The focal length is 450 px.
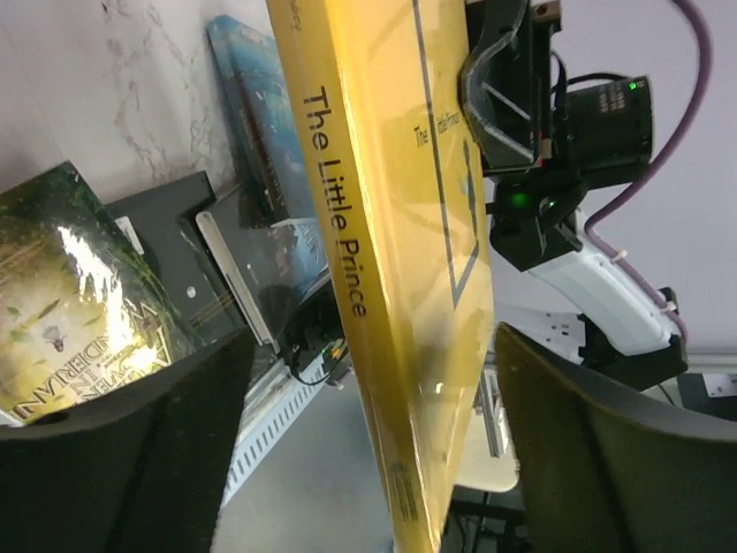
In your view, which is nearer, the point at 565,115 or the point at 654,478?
the point at 654,478

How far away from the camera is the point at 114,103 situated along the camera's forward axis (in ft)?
1.199

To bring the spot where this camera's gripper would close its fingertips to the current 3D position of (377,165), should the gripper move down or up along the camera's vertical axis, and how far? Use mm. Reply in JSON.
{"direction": "up", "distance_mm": 45}

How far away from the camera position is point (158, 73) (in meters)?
0.406

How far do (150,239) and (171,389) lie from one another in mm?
316

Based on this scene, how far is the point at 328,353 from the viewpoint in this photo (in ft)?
2.062

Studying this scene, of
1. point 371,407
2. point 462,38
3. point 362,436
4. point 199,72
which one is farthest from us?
point 362,436

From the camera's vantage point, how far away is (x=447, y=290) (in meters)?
0.161

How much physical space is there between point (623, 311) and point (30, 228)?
19.19 inches

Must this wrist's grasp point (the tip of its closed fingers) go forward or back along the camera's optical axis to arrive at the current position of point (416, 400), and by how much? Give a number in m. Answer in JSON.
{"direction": "back", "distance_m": 0.024}

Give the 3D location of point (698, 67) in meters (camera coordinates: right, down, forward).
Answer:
(0.438, -0.286, 0.604)

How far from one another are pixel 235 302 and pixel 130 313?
125 millimetres

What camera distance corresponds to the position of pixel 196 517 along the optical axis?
10.3cm

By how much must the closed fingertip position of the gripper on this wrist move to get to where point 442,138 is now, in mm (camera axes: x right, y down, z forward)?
(26, -69, 14)

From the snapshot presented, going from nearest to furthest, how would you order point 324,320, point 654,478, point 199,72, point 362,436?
point 654,478 → point 199,72 → point 324,320 → point 362,436

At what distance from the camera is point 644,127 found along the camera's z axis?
0.286 m

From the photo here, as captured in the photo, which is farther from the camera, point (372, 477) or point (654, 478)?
point (372, 477)

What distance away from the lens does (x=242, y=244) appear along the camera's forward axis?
43.6cm

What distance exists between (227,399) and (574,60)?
2.370 feet

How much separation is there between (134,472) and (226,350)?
48mm

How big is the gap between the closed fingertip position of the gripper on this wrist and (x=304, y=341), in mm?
423

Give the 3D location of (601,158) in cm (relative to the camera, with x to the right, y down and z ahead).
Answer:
(15.5, -8.2, 30.5)

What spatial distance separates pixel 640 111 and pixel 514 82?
103 millimetres

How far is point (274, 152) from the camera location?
1.532ft

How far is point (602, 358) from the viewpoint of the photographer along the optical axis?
1.636 ft

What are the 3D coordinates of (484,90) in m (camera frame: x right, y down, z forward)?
(0.050, -0.087, 0.207)

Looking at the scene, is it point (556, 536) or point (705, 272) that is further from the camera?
point (705, 272)
